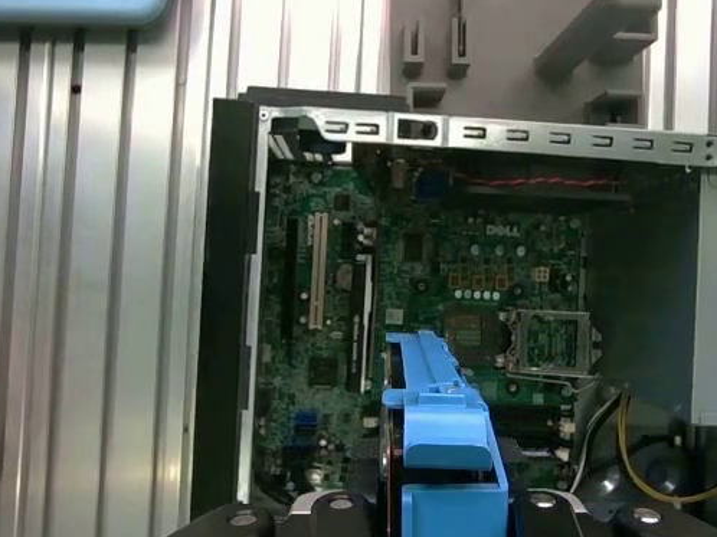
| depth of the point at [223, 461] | 28.0 cm |
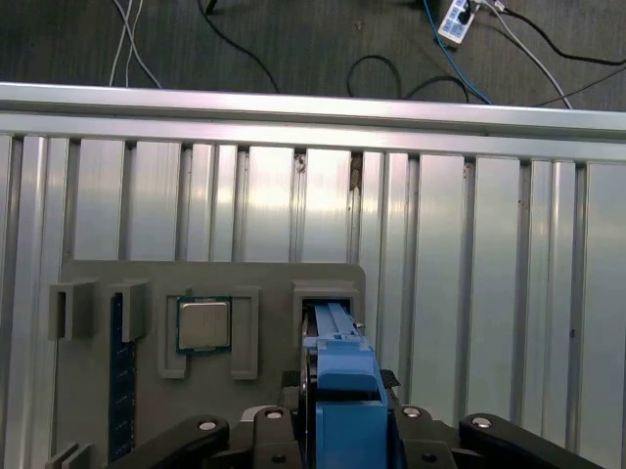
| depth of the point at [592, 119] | 27.2 cm |
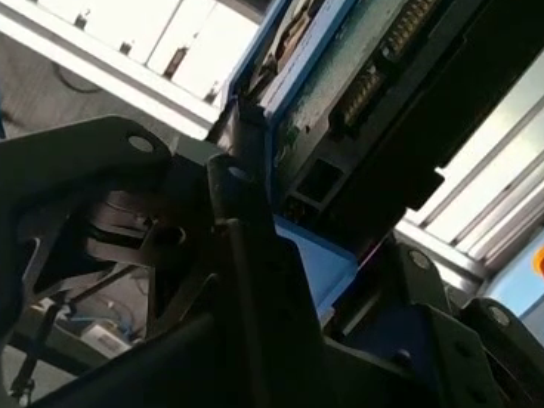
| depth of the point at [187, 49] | 48.2 cm |
